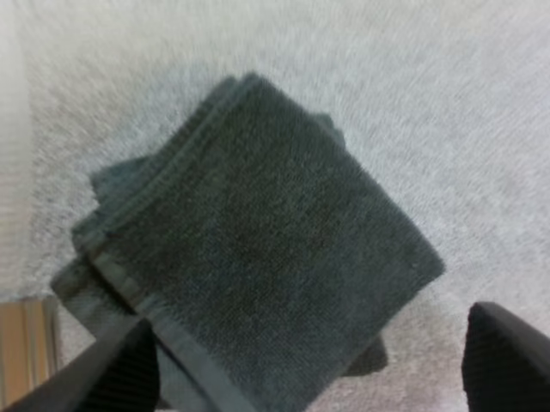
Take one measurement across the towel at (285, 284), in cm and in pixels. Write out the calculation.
Actual size ≈ 14.1 cm
Edges: (161, 151), (354, 358)
Size in the image = √((354 - 161)² + (358 - 151)²) = 283 px
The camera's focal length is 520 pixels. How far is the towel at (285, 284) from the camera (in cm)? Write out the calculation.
Depth = focal length × actual size / size in the image = 520 × 14.1 / 283 = 25.9 cm
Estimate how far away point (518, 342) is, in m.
0.080
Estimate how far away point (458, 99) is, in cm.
30.5
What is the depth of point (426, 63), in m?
0.307
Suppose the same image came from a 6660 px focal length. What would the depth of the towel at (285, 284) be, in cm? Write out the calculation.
Depth = focal length × actual size / size in the image = 6660 × 14.1 / 283 = 331.8 cm
